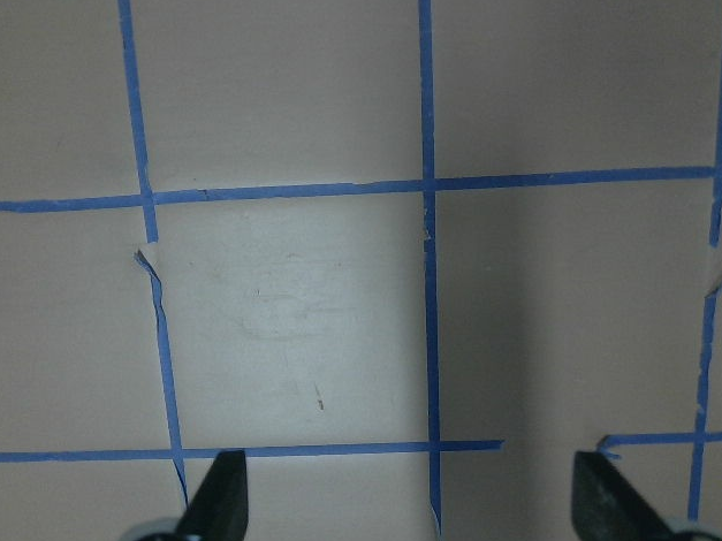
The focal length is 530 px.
- the surface at <217, 219> distance to camera: 46.1 centimetres.
- the surface at <388, 236> depth: 45.9 centimetres.
- camera range to the surface at <521, 254>: 45.7 centimetres.
- viewer distance to the surface at <282, 455>: 50.1 centimetres.
